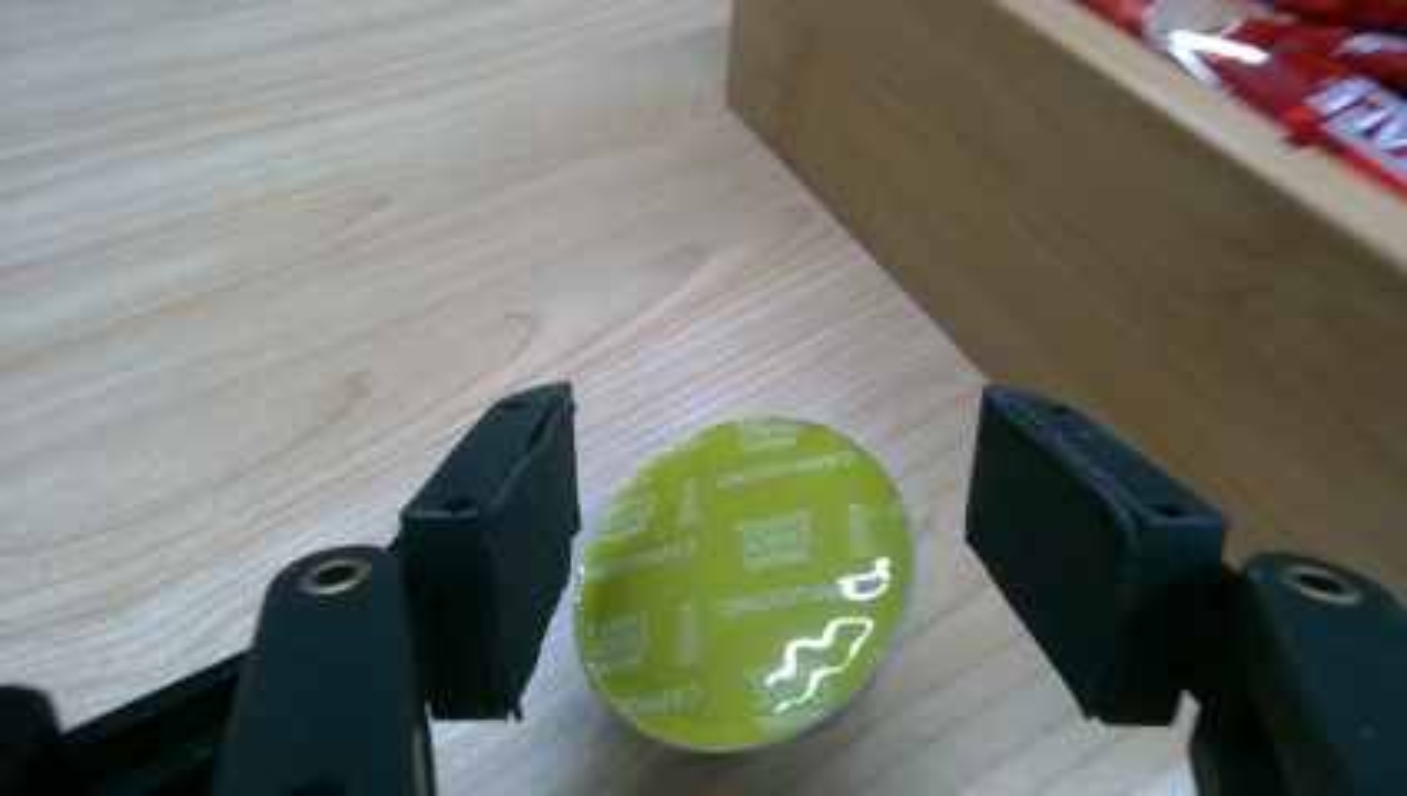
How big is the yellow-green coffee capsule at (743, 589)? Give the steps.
Actual size ≈ 4.6 cm
Endpoints: (743, 419), (743, 747)
Apparent size = 747 − 419 = 328 px
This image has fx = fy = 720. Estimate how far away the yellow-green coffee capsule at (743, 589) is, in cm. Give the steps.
Distance from the camera = focal length × actual size ÷ apparent size = 720 × 4.6 ÷ 328 = 10.1 cm
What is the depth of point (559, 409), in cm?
8.6
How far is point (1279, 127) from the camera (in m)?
0.111
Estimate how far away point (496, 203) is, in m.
0.205
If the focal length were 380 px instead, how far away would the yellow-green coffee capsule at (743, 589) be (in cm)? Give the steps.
Distance from the camera = focal length × actual size ÷ apparent size = 380 × 4.6 ÷ 328 = 5.3 cm
